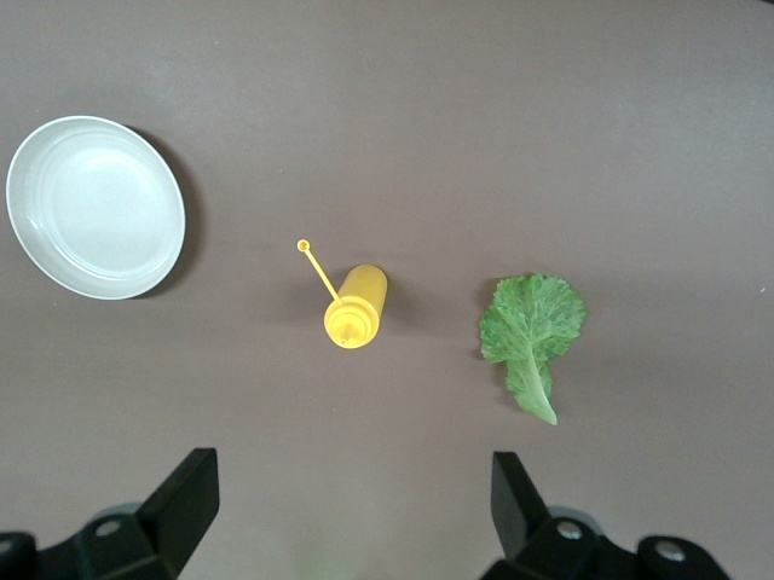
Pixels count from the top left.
the yellow squeeze bottle horizontal side vs hand: left
jaw tips to the yellow squeeze bottle forward along the tool axis (m): 0.234
